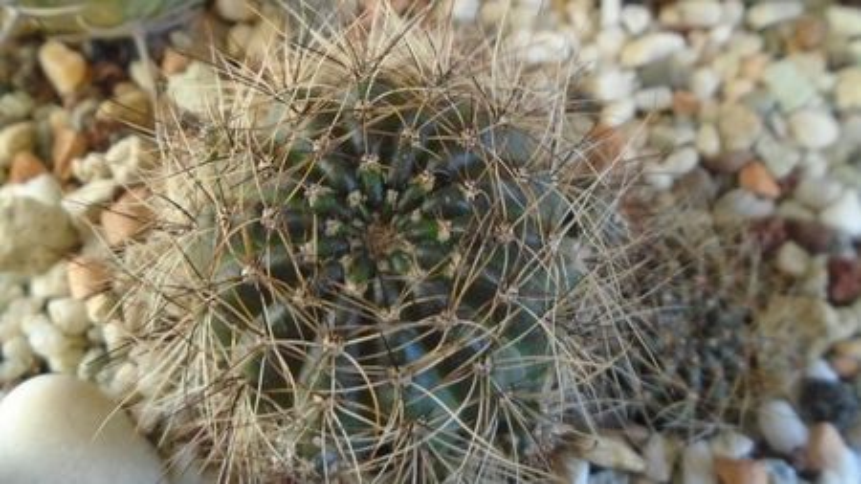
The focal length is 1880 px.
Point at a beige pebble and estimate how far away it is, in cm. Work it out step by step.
Position in the image: (127, 217)
Endpoints: (108, 242), (144, 192)
Span in pixels = √((144 - 108)² + (242 - 192)²) = 62 px
True span ≈ 1.1 cm
Depth = focal length · true span / span in pixels = 1880 · 1.1 / 62 = 33.4 cm
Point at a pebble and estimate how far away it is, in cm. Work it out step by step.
Position in the image: (613, 454)
Endpoints: (586, 448), (643, 463)
Span in pixels = √((643 - 586)² + (463 - 448)²) = 59 px
True span ≈ 1.0 cm
Depth = focal length · true span / span in pixels = 1880 · 1.0 / 59 = 31.9 cm
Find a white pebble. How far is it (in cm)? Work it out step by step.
Position in the image: (741, 207)
Endpoints: (714, 209), (773, 205)
Span in pixels = √((773 - 714)² + (209 - 205)²) = 59 px
True span ≈ 1.2 cm
Depth = focal length · true span / span in pixels = 1880 · 1.2 / 59 = 38.2 cm
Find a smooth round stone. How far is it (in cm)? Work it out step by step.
Position in the image: (781, 425)
Endpoints: (764, 404), (796, 448)
Span in pixels = √((796 - 764)² + (448 - 404)²) = 54 px
True span ≈ 1.0 cm
Depth = focal length · true span / span in pixels = 1880 · 1.0 / 54 = 34.8 cm
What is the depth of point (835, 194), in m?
0.37
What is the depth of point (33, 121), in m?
0.36
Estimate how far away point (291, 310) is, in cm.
27.7
